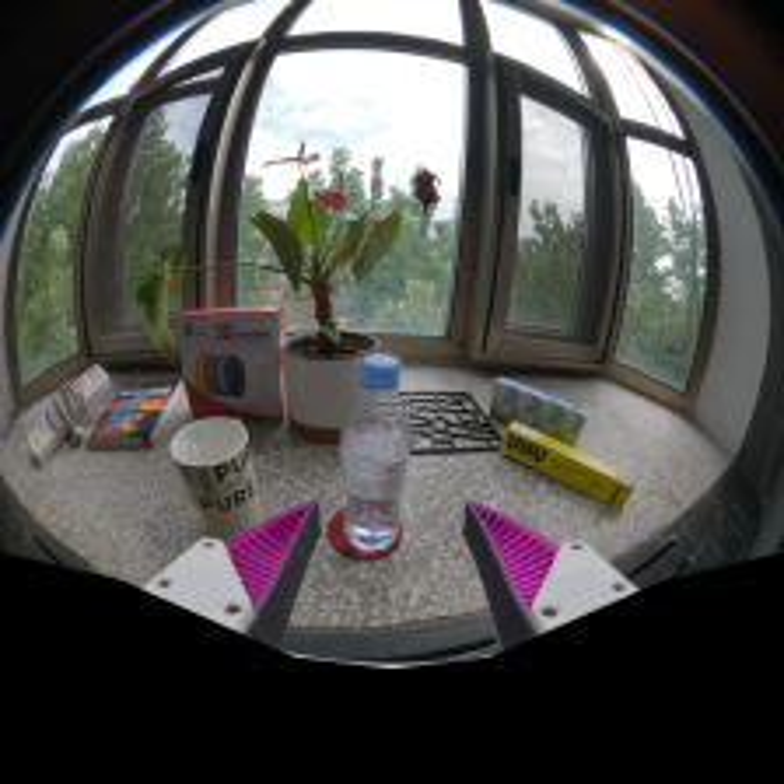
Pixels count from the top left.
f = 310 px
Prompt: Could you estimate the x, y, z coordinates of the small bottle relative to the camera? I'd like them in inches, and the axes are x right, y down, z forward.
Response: (-0.5, 1.3, 9.3)

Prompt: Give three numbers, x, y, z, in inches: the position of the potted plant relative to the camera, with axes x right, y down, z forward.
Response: (-5.4, -9.9, 18.8)

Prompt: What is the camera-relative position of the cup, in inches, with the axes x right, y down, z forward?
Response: (-8.5, 2.3, 11.6)

